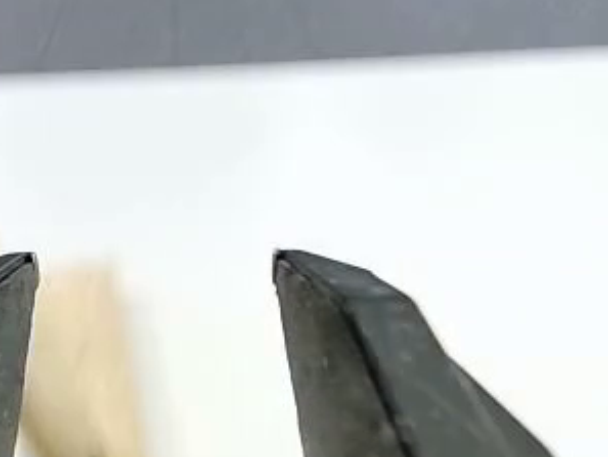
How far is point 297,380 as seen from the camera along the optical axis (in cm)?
9.0

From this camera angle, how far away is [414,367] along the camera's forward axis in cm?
6.8

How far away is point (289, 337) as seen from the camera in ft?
0.32

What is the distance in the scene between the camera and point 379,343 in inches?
2.76

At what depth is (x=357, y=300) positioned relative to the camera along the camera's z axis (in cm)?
7.6
